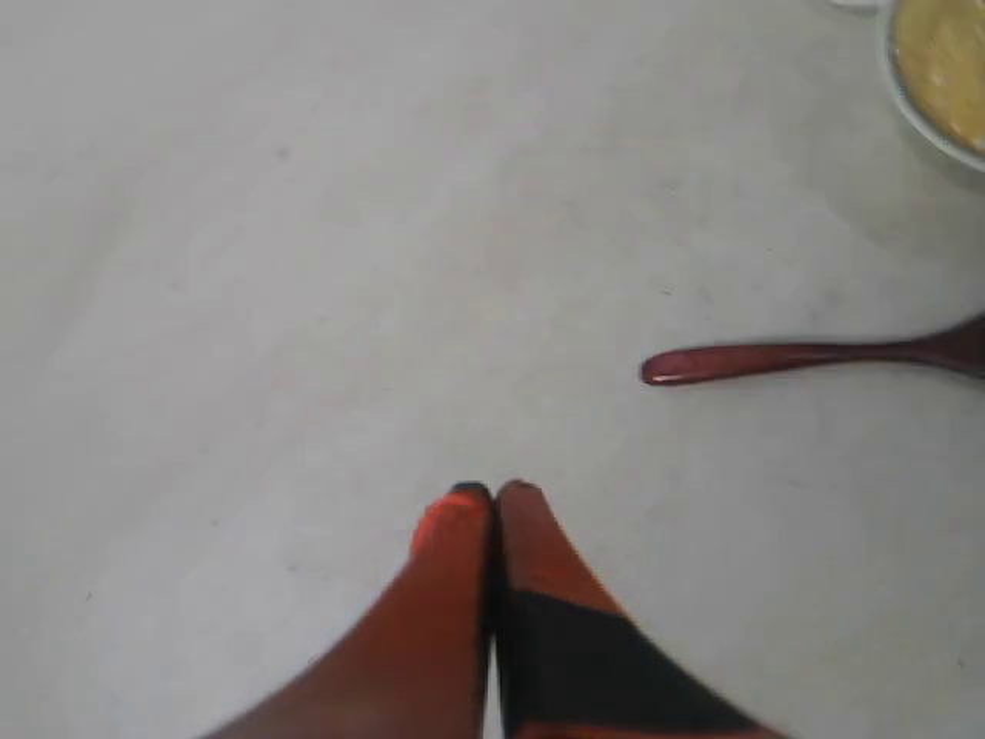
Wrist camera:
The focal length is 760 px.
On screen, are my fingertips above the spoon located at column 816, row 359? No
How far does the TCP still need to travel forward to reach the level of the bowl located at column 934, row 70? 21.3 cm
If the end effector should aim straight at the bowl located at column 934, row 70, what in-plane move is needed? Right: 17.1 cm / up: 6.4 cm
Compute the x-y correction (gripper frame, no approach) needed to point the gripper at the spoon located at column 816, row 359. Right: 13.3 cm / down: 4.8 cm
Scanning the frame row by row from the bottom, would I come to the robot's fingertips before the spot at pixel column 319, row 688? No
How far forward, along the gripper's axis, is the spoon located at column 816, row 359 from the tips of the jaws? 19.0 cm
